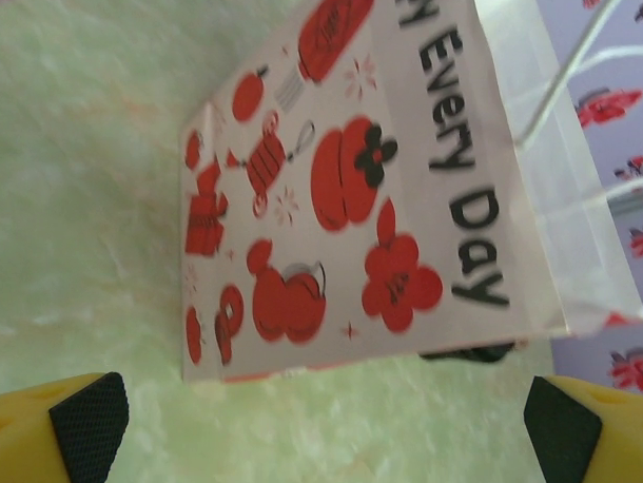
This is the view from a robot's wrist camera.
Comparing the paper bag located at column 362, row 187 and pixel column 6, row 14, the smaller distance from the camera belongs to the paper bag located at column 362, row 187.
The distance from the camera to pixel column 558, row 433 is 8.1 centimetres.
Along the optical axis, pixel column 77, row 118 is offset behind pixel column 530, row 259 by 17.1 centimetres.
